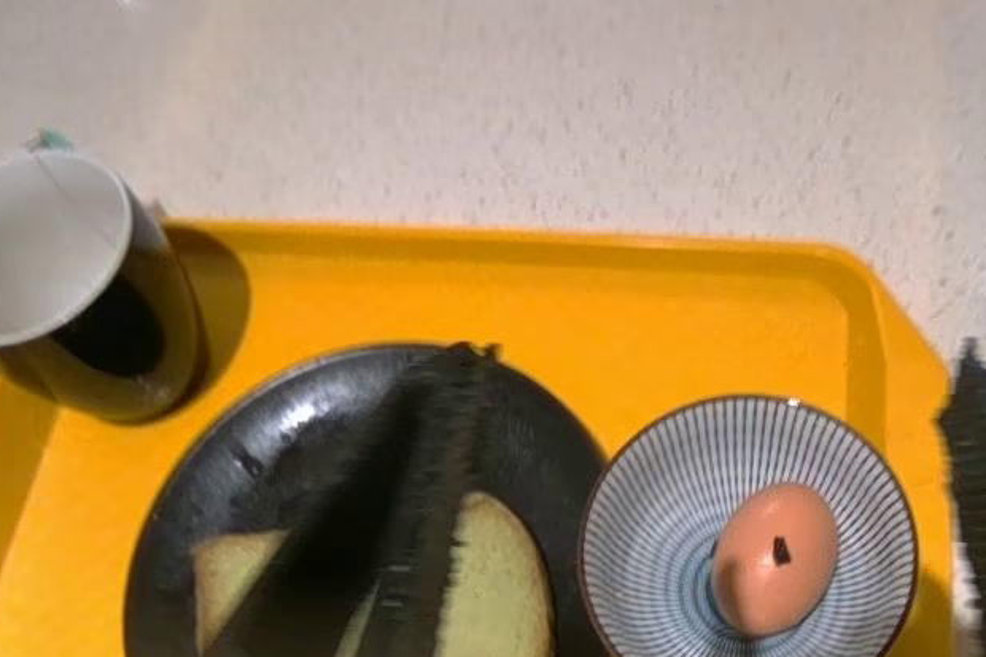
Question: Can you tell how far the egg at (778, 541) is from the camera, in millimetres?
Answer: That's 354 millimetres.

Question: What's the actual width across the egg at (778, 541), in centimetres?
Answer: roughly 4.1 centimetres

